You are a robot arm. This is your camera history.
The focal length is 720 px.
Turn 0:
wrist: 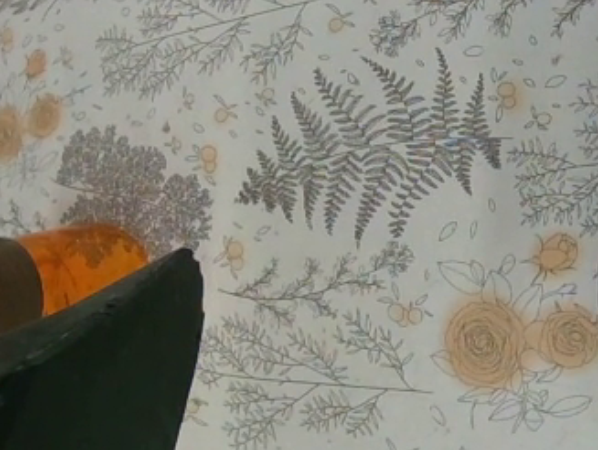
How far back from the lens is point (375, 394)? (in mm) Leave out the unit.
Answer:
373
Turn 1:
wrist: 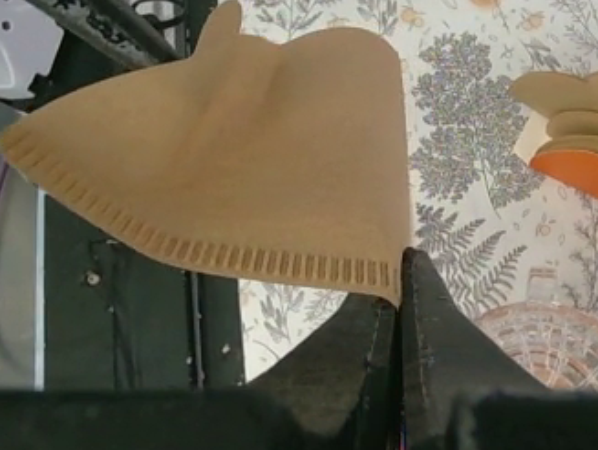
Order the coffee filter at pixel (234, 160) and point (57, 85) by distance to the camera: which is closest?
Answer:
coffee filter at pixel (234, 160)
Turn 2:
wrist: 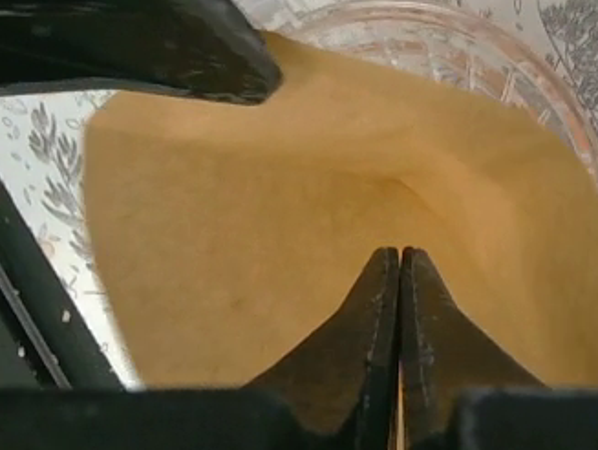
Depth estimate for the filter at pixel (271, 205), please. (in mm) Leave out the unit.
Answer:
186
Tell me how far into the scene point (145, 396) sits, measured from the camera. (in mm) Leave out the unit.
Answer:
36
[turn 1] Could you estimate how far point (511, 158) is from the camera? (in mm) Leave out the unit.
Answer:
541
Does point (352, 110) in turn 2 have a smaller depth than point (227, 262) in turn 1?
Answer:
No
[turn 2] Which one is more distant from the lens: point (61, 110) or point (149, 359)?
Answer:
point (61, 110)
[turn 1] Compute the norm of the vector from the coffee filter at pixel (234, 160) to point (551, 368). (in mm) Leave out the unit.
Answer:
280
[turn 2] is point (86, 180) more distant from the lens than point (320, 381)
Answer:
Yes
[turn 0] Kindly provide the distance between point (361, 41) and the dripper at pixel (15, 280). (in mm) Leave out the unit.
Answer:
214
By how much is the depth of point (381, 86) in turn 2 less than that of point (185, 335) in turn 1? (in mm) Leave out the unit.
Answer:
430
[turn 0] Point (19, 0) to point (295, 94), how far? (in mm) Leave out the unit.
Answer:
245
